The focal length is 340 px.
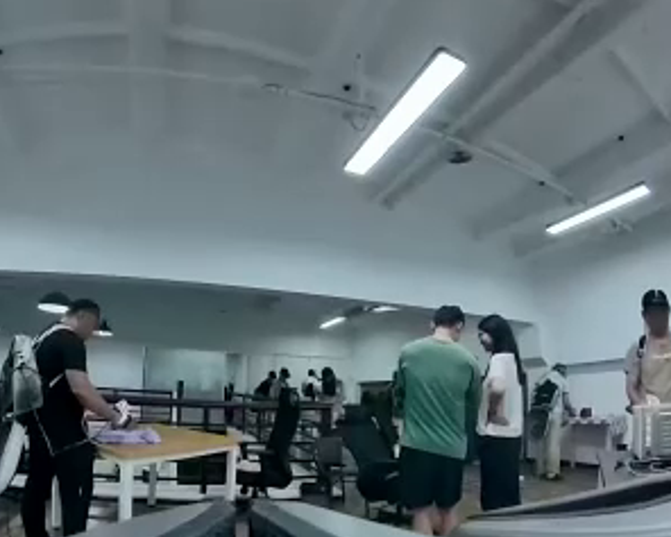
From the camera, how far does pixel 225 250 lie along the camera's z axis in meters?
3.298

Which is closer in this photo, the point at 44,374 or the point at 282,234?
the point at 44,374

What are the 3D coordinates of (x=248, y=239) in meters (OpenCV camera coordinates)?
(-0.868, -0.316, 3.442)

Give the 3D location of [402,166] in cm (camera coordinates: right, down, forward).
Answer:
(73.9, -111.1, 388.5)

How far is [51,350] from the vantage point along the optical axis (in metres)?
1.293

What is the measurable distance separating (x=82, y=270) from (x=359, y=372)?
4.034m

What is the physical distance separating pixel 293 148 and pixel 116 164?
1.833m

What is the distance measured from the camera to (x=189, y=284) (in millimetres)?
3066

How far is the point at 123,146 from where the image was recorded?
3152 mm

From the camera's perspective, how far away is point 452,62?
1809 millimetres

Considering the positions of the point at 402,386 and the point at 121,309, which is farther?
the point at 121,309

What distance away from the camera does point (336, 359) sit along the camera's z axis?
5047 mm

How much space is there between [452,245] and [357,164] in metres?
2.490

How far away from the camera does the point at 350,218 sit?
13.406 ft

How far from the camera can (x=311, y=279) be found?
3.621m

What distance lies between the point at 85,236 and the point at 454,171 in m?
3.966

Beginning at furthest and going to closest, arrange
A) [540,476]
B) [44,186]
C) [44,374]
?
[540,476], [44,186], [44,374]

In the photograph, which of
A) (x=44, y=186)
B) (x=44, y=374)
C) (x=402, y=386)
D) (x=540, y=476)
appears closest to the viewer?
(x=44, y=374)

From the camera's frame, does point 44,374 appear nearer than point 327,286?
Yes

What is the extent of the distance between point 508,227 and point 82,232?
5.015m

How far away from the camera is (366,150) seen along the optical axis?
8.333ft

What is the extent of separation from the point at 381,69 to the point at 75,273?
3.186 m

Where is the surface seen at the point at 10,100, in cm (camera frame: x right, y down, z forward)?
(-277.5, -174.3, 219.0)
